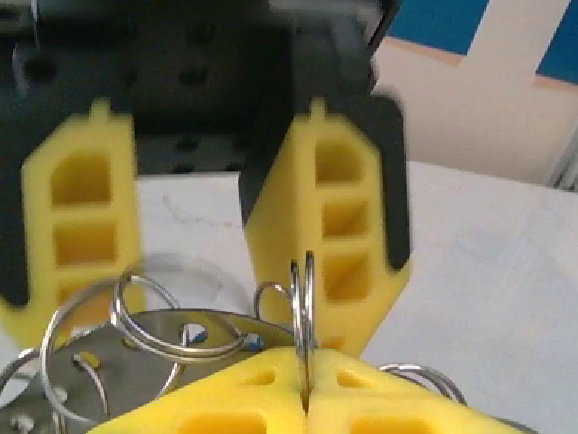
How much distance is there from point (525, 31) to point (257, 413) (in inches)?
29.99

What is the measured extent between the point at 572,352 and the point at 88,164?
0.470m

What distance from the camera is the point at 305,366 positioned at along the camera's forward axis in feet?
0.274

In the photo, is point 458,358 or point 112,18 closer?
point 112,18

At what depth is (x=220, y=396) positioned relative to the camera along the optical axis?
0.254 ft

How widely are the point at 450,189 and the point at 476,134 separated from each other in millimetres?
153

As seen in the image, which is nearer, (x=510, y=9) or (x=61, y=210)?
(x=61, y=210)

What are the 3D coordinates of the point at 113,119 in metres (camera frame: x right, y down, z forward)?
(-0.034, -0.019, 0.114)

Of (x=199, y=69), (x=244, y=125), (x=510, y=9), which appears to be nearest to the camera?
(x=199, y=69)

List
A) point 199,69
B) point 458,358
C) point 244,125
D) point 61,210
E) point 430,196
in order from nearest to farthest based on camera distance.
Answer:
point 61,210 < point 199,69 < point 244,125 < point 458,358 < point 430,196

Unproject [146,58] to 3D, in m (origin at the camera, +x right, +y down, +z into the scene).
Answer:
(-0.032, -0.035, 0.128)

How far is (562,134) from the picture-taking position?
32.31 inches

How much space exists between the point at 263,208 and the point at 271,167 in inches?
0.56

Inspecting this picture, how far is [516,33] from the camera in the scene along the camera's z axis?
720mm

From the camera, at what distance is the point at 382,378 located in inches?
3.23

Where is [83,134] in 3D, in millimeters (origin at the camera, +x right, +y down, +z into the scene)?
(-39, -16, 111)

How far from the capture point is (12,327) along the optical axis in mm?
105

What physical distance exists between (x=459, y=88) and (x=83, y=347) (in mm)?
721

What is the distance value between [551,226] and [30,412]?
0.670m

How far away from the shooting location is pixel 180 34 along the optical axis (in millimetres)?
125

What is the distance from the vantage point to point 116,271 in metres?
0.112

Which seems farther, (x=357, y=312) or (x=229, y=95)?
(x=229, y=95)

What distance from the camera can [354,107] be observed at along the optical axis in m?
0.128
